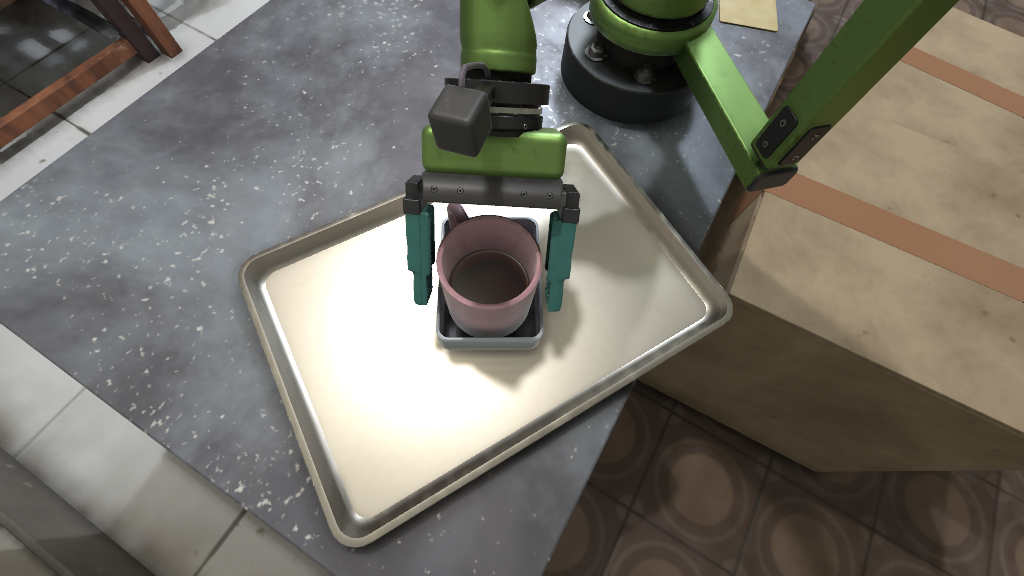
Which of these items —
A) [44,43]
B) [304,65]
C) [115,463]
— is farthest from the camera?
[44,43]

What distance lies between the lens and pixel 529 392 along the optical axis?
1.244 ft

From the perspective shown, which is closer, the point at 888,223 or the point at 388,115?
the point at 388,115

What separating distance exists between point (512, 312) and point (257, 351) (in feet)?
0.768

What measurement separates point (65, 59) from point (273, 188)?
1251mm

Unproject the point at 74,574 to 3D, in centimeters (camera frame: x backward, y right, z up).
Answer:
(-60.6, -61.3, -40.1)

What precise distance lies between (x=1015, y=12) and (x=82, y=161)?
2.452 metres

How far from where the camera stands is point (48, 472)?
75.8 cm

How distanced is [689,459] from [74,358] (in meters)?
0.883

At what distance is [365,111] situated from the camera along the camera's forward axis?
497 mm

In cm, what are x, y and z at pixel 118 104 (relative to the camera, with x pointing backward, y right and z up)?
(-108.5, -98.7, 46.0)

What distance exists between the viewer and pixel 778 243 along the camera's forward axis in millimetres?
526

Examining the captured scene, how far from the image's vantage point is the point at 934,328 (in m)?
0.492

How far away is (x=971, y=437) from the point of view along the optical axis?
497mm

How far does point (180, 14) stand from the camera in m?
1.223

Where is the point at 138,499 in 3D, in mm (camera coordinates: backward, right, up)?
(-748, -646, -366)

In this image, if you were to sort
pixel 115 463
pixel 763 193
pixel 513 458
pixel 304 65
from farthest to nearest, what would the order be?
pixel 115 463 → pixel 763 193 → pixel 304 65 → pixel 513 458

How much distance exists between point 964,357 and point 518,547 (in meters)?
0.532

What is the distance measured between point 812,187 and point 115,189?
0.803 meters

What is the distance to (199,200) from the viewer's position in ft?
1.442

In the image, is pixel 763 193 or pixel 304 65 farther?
pixel 763 193

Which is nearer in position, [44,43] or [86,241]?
[86,241]

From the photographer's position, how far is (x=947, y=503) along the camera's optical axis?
0.814 m
